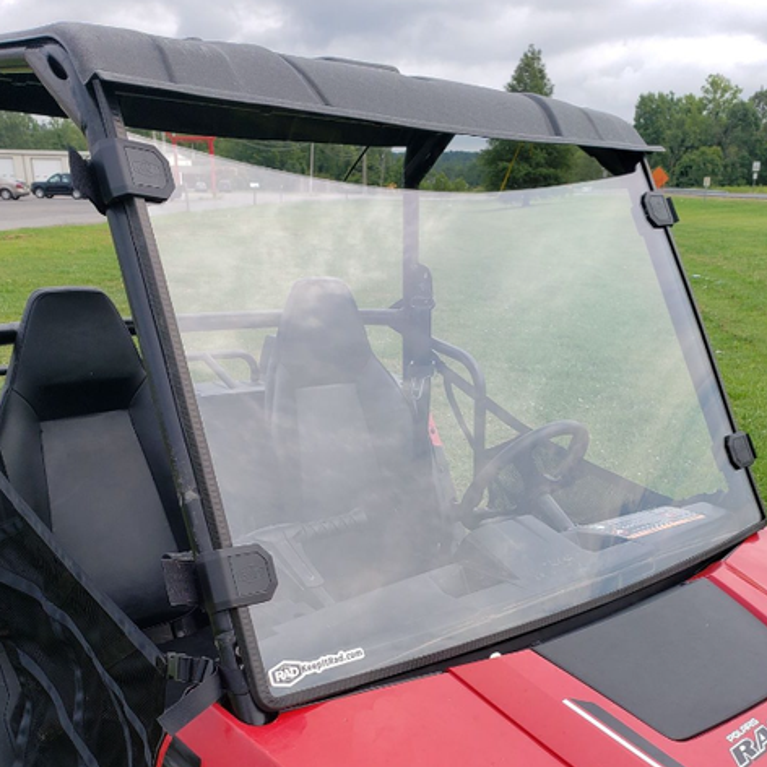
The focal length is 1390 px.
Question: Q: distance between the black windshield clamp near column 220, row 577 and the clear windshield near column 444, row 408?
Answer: about 0.76 m

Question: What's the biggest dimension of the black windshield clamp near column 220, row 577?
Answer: about 0.14 m

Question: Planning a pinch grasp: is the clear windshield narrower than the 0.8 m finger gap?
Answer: no

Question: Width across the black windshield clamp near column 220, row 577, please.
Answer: about 0.07 m

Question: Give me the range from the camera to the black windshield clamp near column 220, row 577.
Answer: about 1.71 m

